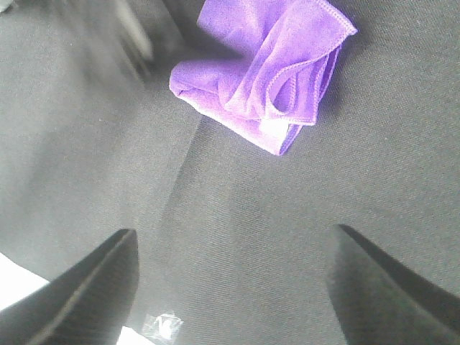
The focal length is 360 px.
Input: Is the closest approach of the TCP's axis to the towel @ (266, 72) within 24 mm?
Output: no
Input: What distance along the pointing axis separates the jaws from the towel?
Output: 207 mm.
